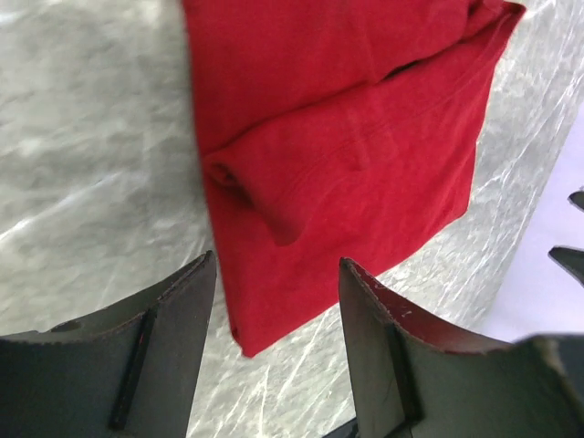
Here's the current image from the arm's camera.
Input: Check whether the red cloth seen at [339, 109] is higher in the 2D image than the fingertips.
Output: yes
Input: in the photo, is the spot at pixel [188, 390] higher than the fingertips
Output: no
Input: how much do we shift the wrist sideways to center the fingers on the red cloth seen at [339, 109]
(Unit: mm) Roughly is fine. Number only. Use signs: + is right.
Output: 33
